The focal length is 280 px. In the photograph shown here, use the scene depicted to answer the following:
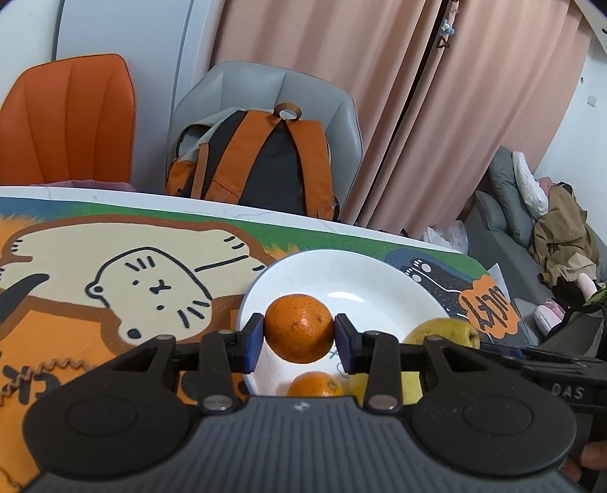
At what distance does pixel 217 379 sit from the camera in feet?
0.227

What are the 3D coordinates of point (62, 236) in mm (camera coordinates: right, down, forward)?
(-267, -18, 232)

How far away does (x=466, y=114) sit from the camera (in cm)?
130.4

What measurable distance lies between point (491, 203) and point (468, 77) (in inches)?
35.36

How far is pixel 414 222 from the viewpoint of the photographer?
1.858 metres

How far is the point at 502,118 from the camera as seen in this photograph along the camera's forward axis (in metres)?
1.350

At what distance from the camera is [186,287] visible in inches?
9.62

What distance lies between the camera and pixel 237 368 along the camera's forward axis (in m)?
0.097

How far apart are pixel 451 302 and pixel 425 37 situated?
1.356 m

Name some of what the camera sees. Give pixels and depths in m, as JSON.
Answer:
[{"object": "white plate", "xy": [379, 277], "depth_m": 0.283}]

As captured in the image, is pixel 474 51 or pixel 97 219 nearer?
pixel 97 219

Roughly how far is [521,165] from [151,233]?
7.438 ft

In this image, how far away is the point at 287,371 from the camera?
0.198 meters

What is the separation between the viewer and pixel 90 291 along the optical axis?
0.666 feet

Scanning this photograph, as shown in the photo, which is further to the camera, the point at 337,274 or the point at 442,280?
the point at 442,280

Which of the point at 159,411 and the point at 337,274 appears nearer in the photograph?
the point at 159,411

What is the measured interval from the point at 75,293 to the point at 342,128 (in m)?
0.637

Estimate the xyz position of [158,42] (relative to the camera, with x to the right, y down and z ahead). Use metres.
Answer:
(-0.430, -0.630, 0.589)
